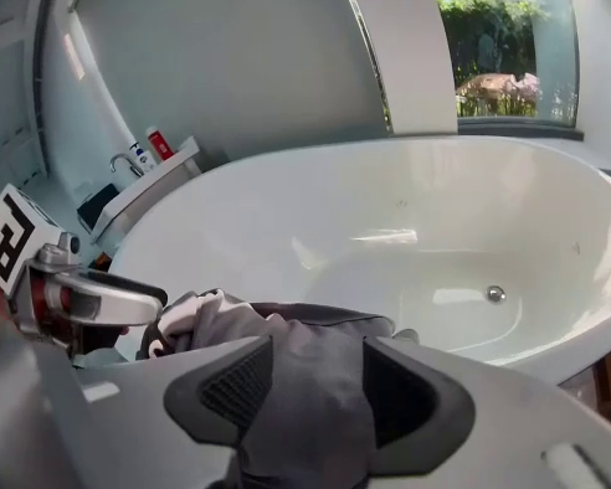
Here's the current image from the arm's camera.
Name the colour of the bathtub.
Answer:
The bathtub is white.
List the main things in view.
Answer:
Bathtub, grey cloth, bottles, tap, drain, window, plants, grippers
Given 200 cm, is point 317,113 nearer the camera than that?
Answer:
Yes
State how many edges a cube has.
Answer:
A cube has 12 edges.
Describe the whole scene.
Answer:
A gripper with dark fingertips is in front of a large oval bathtub, with a grey cloth at the near side. Bottles and a tap stand near a ledge on the left, and a window on the right shows greenery outside. Another gripper with a black-and-white marker is partly visible at the left edge.
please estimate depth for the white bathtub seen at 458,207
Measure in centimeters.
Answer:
49.1
